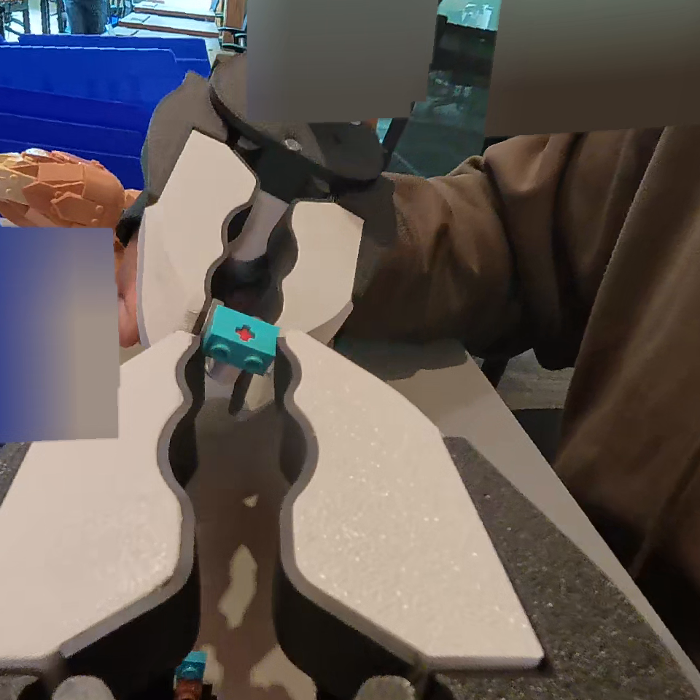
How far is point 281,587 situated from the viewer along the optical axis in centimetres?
7.1

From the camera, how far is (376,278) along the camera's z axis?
365 millimetres

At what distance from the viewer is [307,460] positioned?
90 mm

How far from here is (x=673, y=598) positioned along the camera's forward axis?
29.1cm

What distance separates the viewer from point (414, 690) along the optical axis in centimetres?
6.3

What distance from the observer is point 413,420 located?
0.101 m

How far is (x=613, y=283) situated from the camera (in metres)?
0.349

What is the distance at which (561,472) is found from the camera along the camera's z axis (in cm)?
36.4
